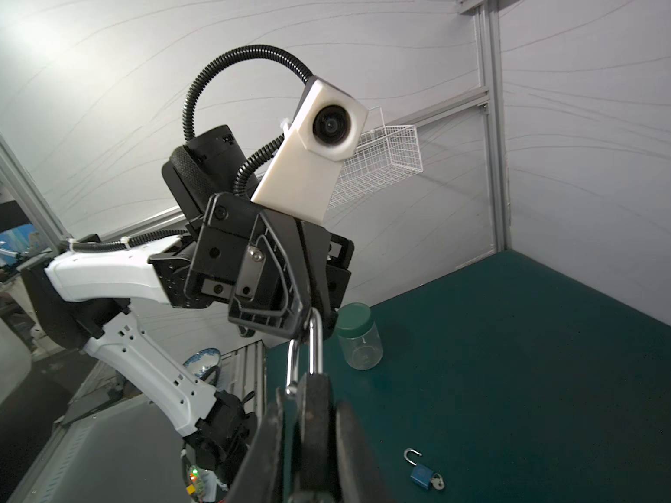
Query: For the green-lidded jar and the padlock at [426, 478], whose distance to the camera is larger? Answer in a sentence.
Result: Between the green-lidded jar and the padlock at [426, 478], the greater distance from the camera belongs to the green-lidded jar.
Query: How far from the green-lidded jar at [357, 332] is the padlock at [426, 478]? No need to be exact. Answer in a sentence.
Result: As the crow flies, the padlock at [426, 478] to the green-lidded jar at [357, 332] is 9 inches.
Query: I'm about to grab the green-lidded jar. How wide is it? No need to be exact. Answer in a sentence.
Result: A gripper closing on the green-lidded jar needs an opening of about 3 inches.
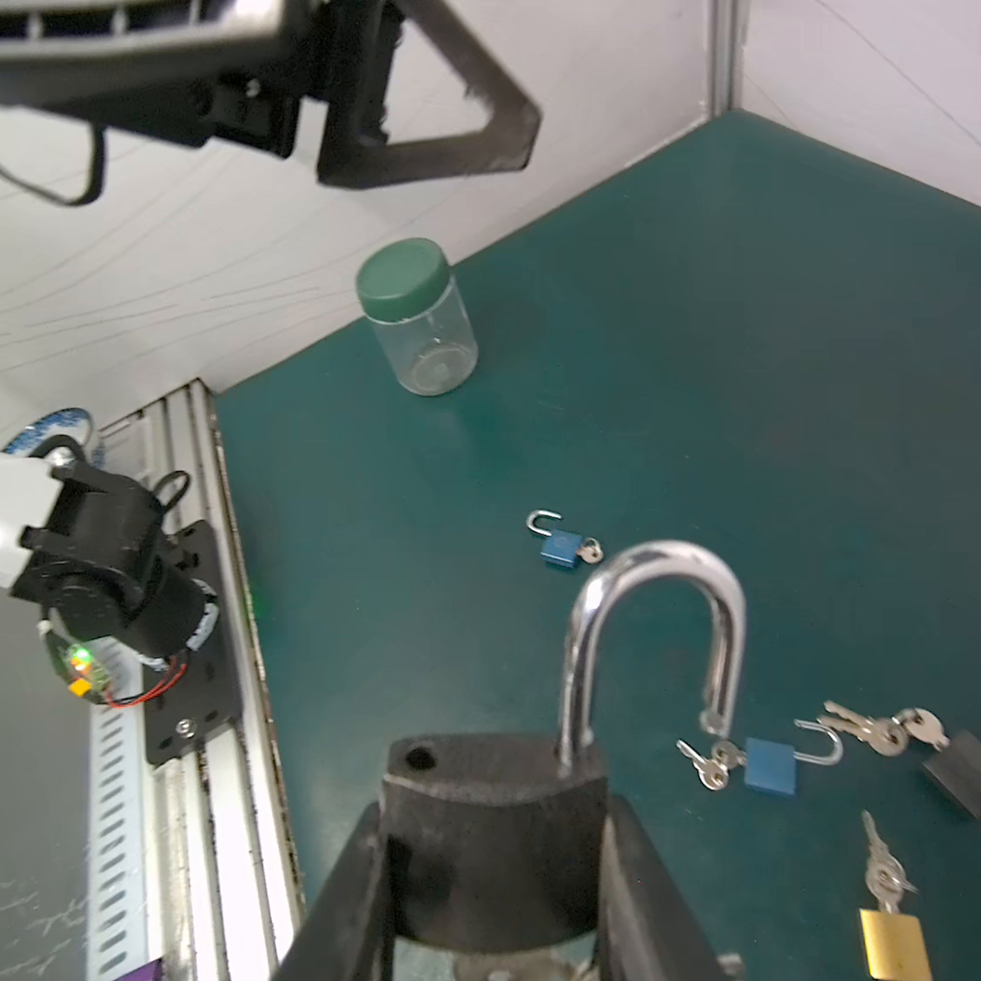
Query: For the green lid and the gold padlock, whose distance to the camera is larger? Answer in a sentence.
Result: Between the green lid and the gold padlock, the greater distance from the camera belongs to the green lid.
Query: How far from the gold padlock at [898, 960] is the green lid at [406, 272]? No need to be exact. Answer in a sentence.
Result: As the crow flies, the green lid at [406, 272] to the gold padlock at [898, 960] is 20 inches.
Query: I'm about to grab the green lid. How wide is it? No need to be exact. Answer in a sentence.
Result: A gripper closing on the green lid needs an opening of about 3 inches.
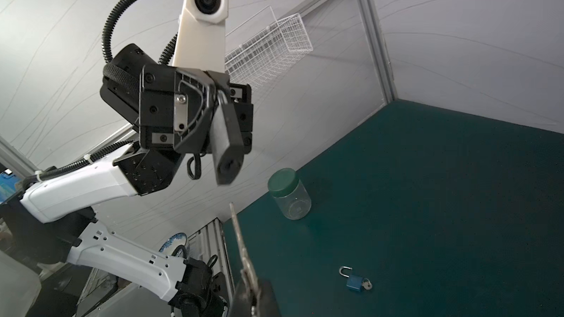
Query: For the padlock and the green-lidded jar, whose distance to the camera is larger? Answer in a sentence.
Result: Between the padlock and the green-lidded jar, the greater distance from the camera belongs to the green-lidded jar.
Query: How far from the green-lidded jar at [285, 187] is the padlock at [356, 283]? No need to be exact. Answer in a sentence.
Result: As the crow flies, the padlock at [356, 283] to the green-lidded jar at [285, 187] is 9 inches.
